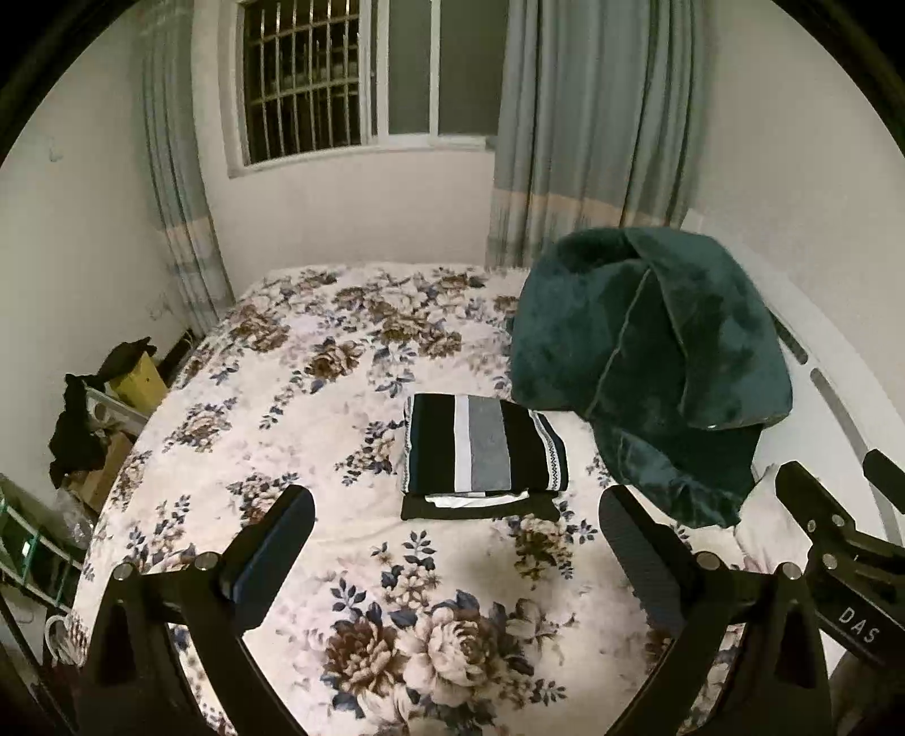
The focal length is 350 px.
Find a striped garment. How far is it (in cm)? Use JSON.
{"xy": [473, 450], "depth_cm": 62.2}
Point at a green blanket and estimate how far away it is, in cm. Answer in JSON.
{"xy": [642, 330], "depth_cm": 79.1}
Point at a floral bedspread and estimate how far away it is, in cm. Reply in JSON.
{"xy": [501, 627], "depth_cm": 50.7}
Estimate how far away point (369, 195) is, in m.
1.453
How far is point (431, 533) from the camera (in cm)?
63.8
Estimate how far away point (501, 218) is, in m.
1.400
